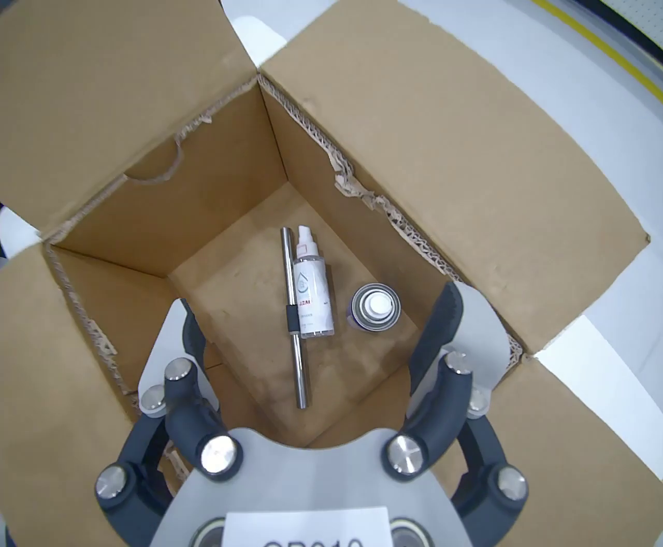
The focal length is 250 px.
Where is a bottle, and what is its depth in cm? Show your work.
Pixel: (314, 302)
Edge pixels: (303, 226), (318, 336)
Size in pixels = √((318 − 303)² + (336 − 226)²) = 111 px
True size ≈ 13.6 cm
Distance = focal length × true size / size in pixels = 250 × 13.6 / 111 = 30.6 cm
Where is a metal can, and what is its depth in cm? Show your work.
Pixel: (374, 308)
Edge pixels: (370, 331), (379, 283)
Size in pixels = √((379 − 370)² + (331 − 283)²) = 49 px
True size ≈ 4.8 cm
Distance = focal length × true size / size in pixels = 250 × 4.8 / 49 = 24.5 cm
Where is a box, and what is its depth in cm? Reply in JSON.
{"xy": [159, 164], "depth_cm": 21.6}
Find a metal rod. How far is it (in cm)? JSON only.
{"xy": [300, 367], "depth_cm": 29.9}
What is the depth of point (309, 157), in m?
0.24
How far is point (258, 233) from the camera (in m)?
0.35
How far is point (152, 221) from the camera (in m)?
0.26
